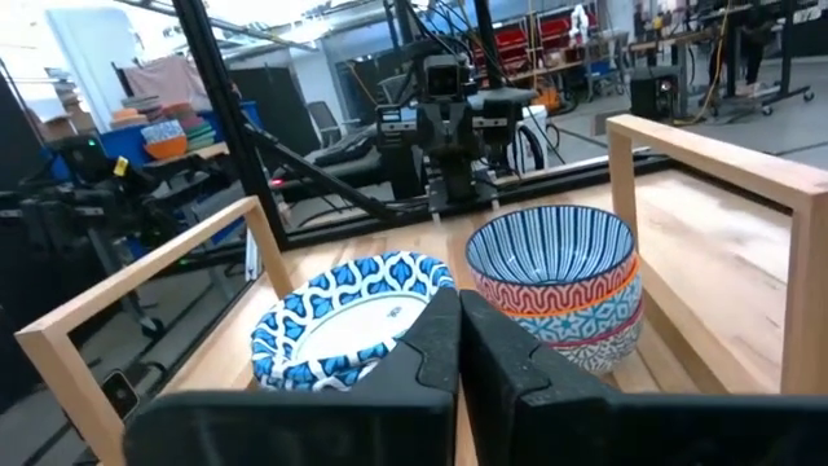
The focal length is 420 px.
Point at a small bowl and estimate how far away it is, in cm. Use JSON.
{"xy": [550, 258], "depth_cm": 36.6}
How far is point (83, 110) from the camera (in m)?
3.43
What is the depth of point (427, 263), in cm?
40.5
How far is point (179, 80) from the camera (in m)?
3.32
